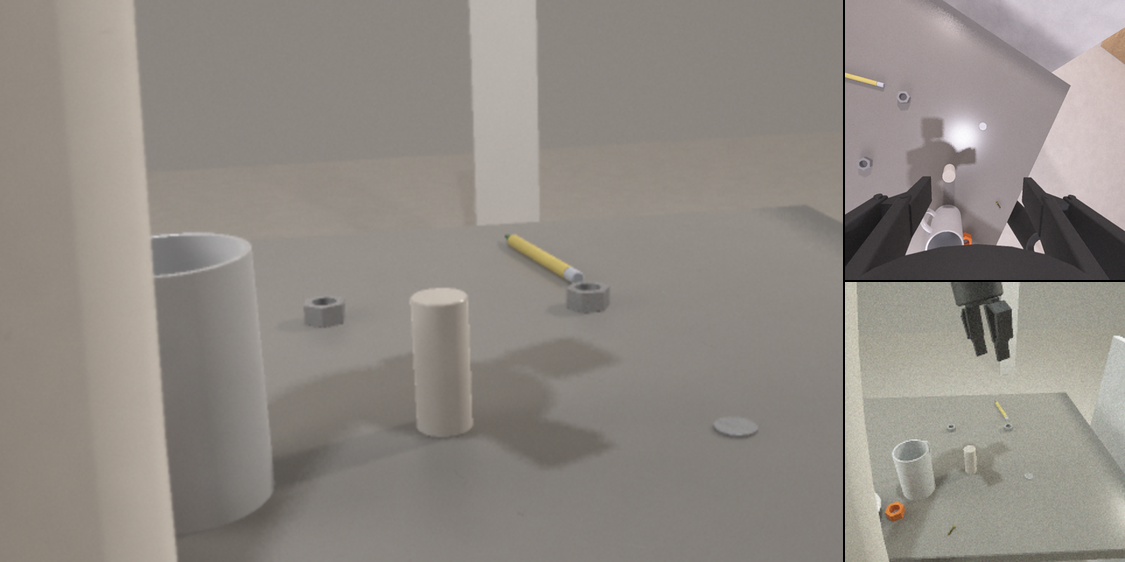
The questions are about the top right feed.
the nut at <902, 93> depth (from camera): 14.6 inches
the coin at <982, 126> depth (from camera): 16.6 inches
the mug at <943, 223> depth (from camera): 12.8 inches
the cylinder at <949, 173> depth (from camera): 13.5 inches
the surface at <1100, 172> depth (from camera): 49.9 inches
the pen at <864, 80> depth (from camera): 14.0 inches
